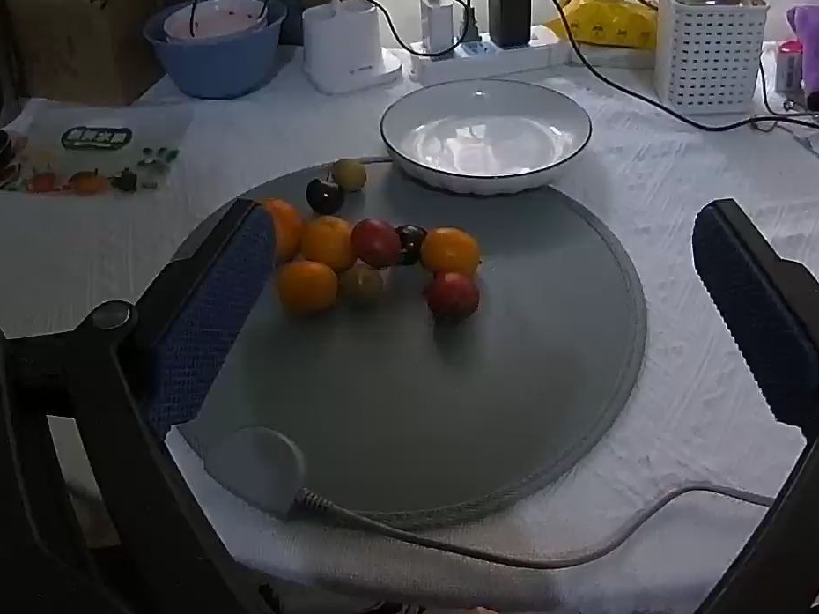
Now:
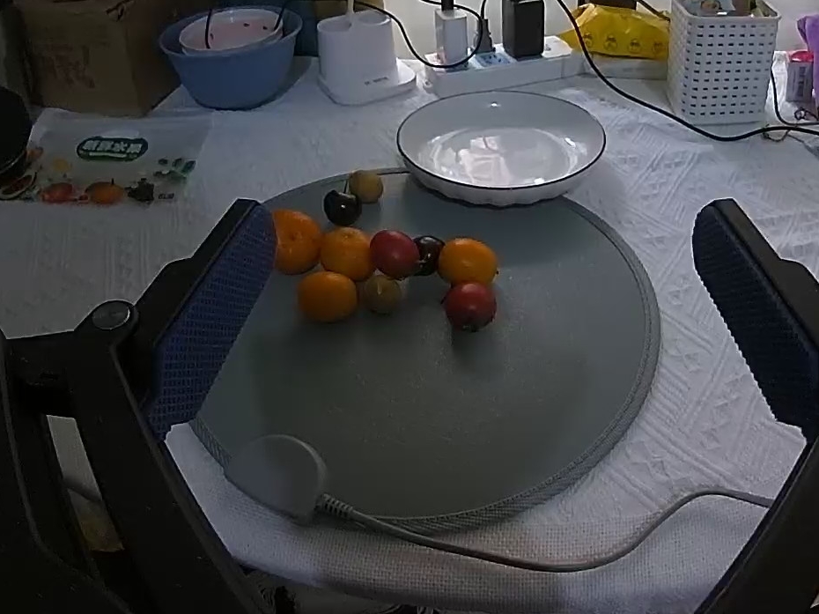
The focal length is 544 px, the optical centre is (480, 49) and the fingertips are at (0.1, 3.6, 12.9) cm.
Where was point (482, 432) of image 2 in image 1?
[464, 425]
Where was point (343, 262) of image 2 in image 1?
[324, 252]
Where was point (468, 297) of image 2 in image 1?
[450, 287]
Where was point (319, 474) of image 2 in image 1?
[298, 467]
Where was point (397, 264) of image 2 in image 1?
[379, 254]
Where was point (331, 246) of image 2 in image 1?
[312, 235]
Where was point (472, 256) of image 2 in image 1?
[455, 246]
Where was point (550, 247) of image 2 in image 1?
[535, 237]
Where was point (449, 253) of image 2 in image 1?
[432, 242]
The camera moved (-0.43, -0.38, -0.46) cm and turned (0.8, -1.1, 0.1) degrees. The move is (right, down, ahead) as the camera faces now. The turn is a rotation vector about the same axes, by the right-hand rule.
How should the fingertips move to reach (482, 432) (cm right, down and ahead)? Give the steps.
Match in image 1: (464, 425)
Lens distortion: too large to triangulate
Depth: about 22.7 cm
Right of the camera: about 0.1 cm
Down from the camera: about 19.5 cm
Offset = (right, down, depth) - fingertips = (0.1, 19.5, 22.7) - (0.1, 3.6, 12.9) = (0.0, 15.9, 9.8) cm
If I closed now, would that point be between the fingertips? no
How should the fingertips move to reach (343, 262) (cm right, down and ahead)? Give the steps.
Match in image 1: (324, 252)
Lens distortion: too large to triangulate
Depth: about 31.9 cm
Right of the camera: about -8.7 cm
Down from the camera: about 13.6 cm
Offset = (right, down, depth) - fingertips = (-8.7, 13.6, 31.9) - (0.1, 3.6, 12.9) = (-8.8, 10.0, 19.0) cm
If I closed now, would that point be between the fingertips? no
